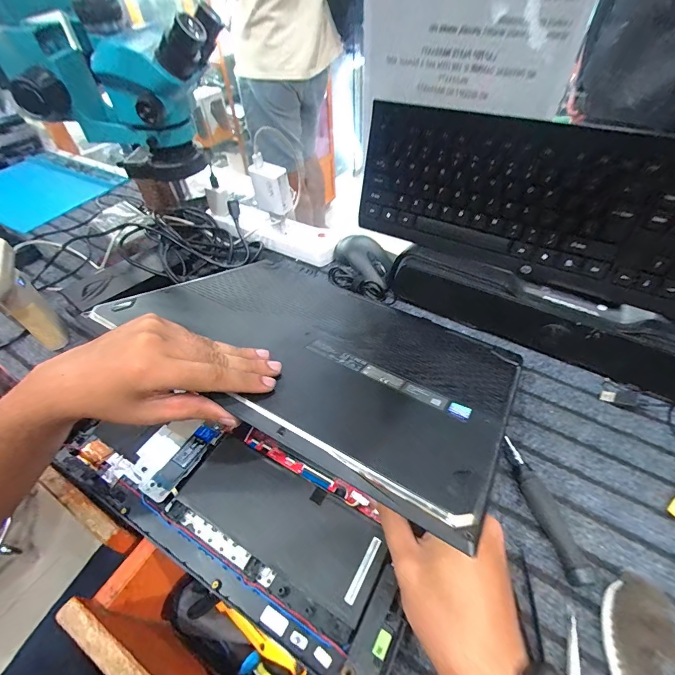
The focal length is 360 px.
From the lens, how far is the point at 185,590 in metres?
0.389

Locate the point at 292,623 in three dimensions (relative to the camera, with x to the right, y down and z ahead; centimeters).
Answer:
(-3.5, 21.8, 27.6)

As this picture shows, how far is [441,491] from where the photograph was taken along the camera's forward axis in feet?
0.767

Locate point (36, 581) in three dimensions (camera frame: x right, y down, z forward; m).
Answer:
(-0.813, 0.657, 0.976)

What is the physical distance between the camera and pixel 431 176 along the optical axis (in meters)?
0.419

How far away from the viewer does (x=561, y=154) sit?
0.347 m

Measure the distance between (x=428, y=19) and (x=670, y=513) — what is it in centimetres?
51.9

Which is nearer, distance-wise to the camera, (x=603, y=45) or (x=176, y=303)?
(x=176, y=303)

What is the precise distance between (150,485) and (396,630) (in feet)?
0.806

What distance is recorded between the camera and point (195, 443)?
14.40 inches

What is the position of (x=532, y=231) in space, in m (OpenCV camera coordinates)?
(0.208, -0.114, 0.388)

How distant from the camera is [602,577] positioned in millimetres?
296

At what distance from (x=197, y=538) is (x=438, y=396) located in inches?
9.71

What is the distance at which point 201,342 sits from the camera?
28.6 cm

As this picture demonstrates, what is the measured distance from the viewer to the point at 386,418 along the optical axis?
298 millimetres

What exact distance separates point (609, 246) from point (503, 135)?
0.498ft

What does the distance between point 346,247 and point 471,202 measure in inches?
8.34

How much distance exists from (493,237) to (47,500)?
149.0 cm

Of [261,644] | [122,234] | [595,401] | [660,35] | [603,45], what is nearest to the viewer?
[261,644]

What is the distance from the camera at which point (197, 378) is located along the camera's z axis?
25.3 centimetres

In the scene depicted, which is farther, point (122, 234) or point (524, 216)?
point (122, 234)

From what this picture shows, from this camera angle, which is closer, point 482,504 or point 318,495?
point 482,504

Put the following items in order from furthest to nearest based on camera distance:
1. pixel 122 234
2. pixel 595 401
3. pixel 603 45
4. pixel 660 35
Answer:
pixel 603 45 > pixel 660 35 > pixel 122 234 > pixel 595 401
